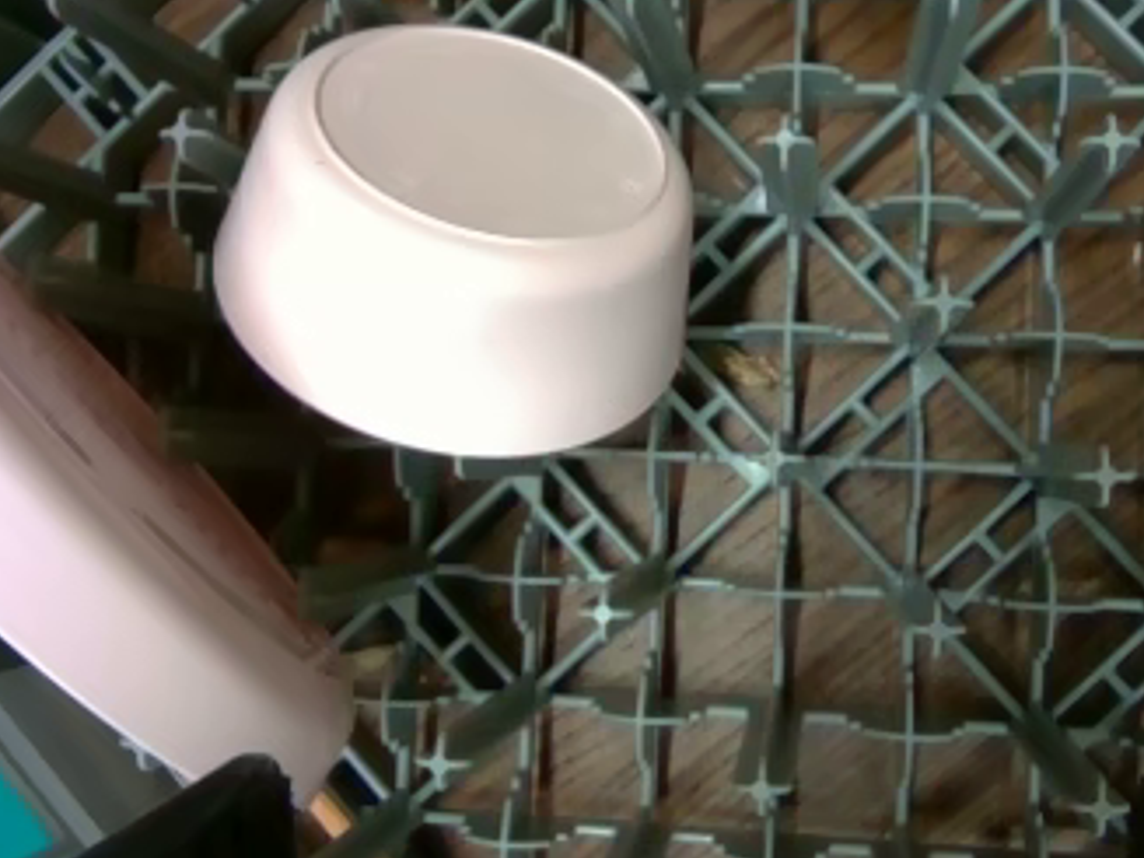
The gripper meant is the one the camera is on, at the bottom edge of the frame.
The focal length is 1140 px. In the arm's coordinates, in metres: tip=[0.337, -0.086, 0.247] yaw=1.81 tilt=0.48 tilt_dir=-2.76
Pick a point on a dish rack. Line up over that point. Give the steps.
Dish rack: at (862, 481)
Where the gripper would land: (774, 559)
Gap right in the image ≈ 0.026 m
Gap up in the image ≈ 0.023 m
Image right, in the arm's axes = (cos(yaw), sin(yaw)) = (cos(1.81), sin(1.81)) = (-0.237, 0.972)
Image up, in the arm's axes = (-sin(yaw), cos(yaw)) = (-0.972, -0.237)
Move = gap right * image right + gap up * image up = 0.026 * (-0.237, 0.972) + 0.023 * (-0.972, -0.237) = (-0.029, 0.020) m
New position = tip + move = (0.337, -0.086) + (-0.029, 0.020) = (0.308, -0.066) m
Length of the move = sqrt((-0.029)^2 + 0.020^2) = 0.035 m
Lined up to begin with (within 0.02 m)? 0.035 >= 0.02, so no
